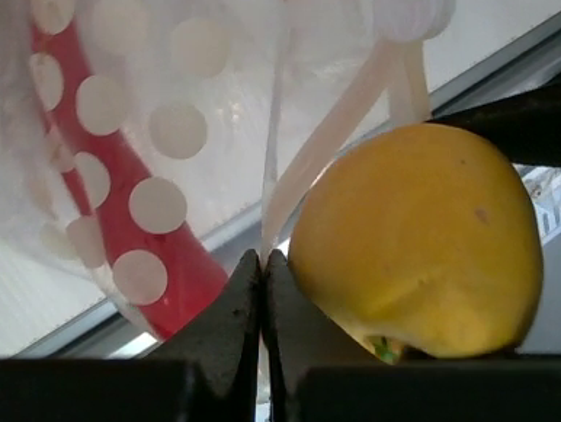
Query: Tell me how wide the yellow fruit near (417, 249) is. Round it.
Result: 6 cm
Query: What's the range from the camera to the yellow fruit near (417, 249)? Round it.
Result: 12 cm
